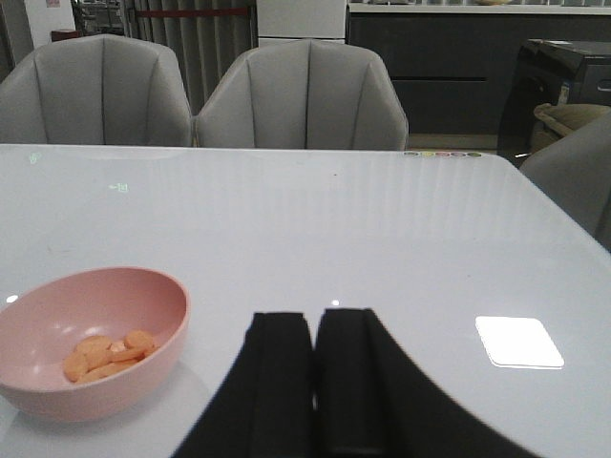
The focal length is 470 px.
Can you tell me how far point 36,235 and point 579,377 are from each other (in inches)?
22.58

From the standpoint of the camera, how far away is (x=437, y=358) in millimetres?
377

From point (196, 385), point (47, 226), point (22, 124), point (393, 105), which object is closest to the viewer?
point (196, 385)

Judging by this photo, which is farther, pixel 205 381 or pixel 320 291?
pixel 320 291

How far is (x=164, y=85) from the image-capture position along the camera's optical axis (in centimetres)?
107.6

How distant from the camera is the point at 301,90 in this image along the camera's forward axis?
1.123m

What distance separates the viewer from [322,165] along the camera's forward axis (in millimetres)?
799

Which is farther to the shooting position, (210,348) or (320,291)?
(320,291)

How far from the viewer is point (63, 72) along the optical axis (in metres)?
1.115

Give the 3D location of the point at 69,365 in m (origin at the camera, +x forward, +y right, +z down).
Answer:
(0.352, -0.173, 0.110)

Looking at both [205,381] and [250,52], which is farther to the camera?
[250,52]

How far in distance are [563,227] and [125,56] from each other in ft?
3.278

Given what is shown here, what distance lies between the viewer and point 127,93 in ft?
3.682

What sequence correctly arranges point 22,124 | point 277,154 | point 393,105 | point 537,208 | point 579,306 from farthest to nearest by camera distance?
point 22,124, point 393,105, point 277,154, point 537,208, point 579,306

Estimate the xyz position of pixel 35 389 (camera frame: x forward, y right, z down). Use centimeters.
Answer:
(26.9, -15.1, 9.7)

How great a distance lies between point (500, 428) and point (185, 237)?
0.384 meters

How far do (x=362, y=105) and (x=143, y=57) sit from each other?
20.70 inches

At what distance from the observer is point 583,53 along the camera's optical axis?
1518mm

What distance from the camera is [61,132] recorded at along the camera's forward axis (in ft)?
3.724

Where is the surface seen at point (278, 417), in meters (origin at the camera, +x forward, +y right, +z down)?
(0.074, -0.004, 0.031)

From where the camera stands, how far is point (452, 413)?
7.4 cm

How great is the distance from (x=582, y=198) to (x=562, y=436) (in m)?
0.536

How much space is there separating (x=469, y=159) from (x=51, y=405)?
740 mm
